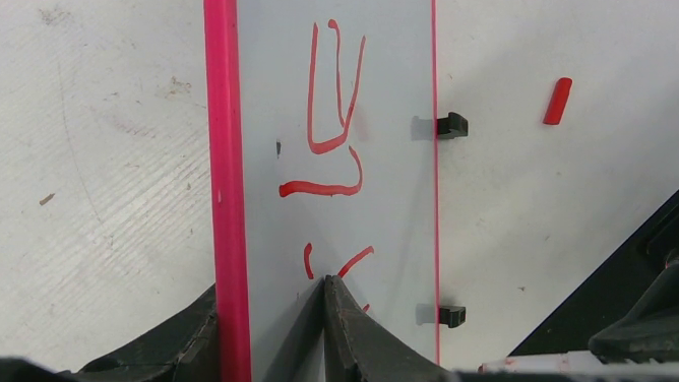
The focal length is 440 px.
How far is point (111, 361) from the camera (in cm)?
7.6
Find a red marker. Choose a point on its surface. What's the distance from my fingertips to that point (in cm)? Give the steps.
Where the fingertips would meet: at (282, 284), depth ≈ 14.9 cm
Red marker: at (564, 83), depth ≈ 37.3 cm
Ahead = object depth − fingertip depth = 37.3 − 14.9 = 22.4 cm
Right of the fingertips ≈ 23.4 cm
Down from the fingertips ≈ -14.6 cm
Distance = √(ahead² + right² + down²) = √(22.4² + 23.4² + (-14.6)²) = 35.5 cm
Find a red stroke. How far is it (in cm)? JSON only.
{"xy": [295, 187], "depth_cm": 12.5}
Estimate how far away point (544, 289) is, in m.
0.387
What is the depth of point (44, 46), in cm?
30.7
